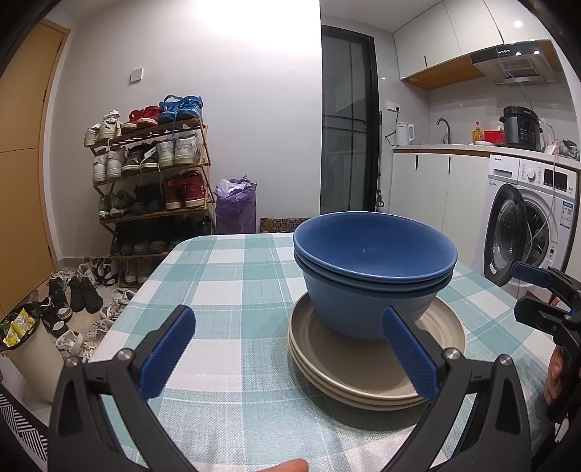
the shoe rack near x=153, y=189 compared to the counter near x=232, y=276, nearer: the counter
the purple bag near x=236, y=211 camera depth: 96 centimetres
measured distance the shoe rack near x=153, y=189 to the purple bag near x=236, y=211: 51 centimetres
